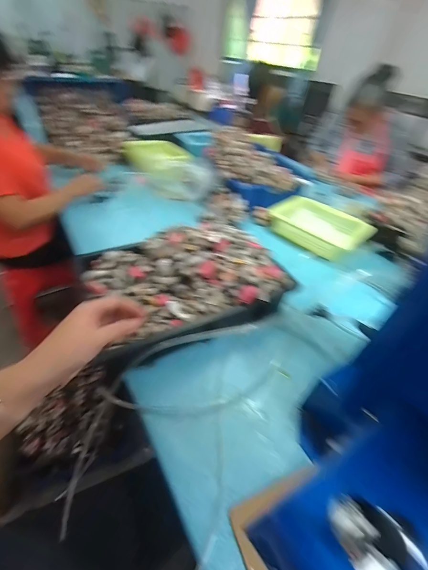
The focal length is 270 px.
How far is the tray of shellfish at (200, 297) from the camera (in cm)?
60.4
